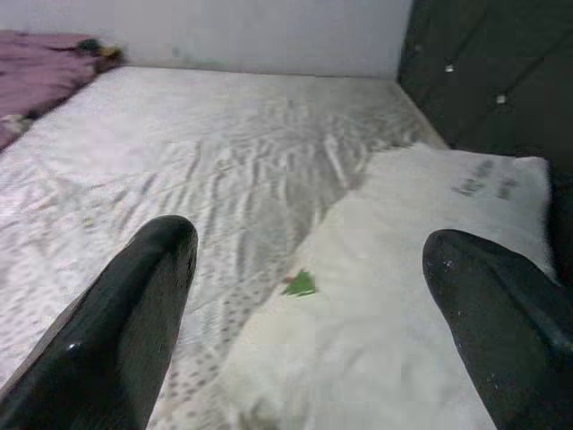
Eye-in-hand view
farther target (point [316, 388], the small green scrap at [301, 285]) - The small green scrap at [301, 285]
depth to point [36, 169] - 77.8 centimetres
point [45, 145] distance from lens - 85.8 centimetres
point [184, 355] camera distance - 45.7 centimetres
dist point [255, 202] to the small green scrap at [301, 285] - 34.6 centimetres
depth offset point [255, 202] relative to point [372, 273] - 34.3 centimetres
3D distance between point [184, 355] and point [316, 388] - 21.2 centimetres
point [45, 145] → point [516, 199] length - 97.0 centimetres
